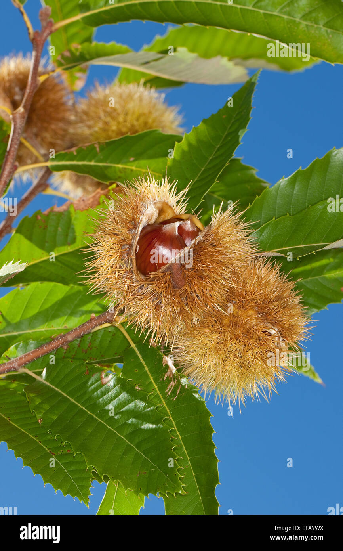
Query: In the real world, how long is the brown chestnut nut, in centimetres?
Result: 3.2
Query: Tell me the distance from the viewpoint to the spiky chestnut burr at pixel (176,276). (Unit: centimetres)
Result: 29.7
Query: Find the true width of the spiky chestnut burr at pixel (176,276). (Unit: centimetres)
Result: 6.3
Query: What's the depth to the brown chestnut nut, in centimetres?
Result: 30.1
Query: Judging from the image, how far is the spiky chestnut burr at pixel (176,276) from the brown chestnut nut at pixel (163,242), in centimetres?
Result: 1.6
